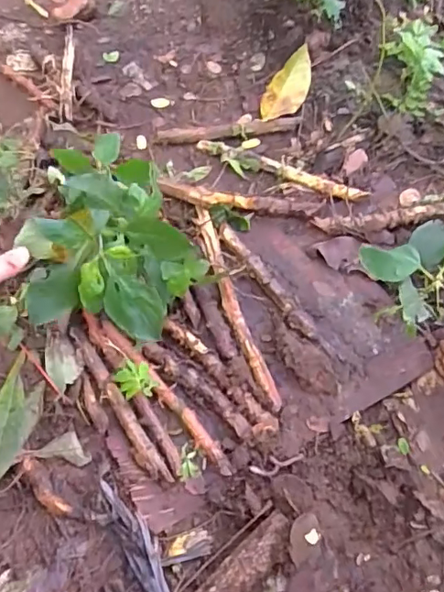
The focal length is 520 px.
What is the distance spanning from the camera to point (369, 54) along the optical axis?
0.833 meters

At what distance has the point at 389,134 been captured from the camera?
2.508 ft

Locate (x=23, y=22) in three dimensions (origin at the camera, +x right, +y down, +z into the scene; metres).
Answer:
(-0.398, -0.549, 1.058)

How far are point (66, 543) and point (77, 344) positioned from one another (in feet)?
0.787

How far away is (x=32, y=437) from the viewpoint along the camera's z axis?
659mm

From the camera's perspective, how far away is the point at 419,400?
2.157 feet

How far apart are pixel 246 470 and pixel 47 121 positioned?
0.688m

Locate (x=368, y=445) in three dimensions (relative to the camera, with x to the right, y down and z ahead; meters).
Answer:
(0.180, 0.184, 0.631)

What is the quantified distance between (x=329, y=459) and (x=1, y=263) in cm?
43.0

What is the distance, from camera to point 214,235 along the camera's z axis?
770mm

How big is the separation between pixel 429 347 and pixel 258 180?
0.358 m

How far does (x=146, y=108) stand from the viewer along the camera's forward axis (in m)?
0.920

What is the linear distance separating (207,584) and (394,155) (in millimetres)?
631

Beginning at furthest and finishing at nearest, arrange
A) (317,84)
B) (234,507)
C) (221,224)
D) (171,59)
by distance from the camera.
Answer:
(171,59) → (317,84) → (221,224) → (234,507)

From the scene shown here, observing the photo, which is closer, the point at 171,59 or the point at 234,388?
the point at 234,388

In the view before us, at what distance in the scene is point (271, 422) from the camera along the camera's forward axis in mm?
629

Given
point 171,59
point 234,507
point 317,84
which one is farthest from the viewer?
point 171,59

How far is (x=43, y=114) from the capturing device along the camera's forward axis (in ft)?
3.046

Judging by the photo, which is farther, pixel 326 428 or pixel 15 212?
pixel 15 212

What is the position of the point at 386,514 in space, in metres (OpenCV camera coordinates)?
(0.196, 0.260, 0.610)

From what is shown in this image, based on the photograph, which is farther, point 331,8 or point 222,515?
point 331,8

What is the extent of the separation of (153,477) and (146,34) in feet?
2.728

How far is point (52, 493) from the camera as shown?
2.018 feet
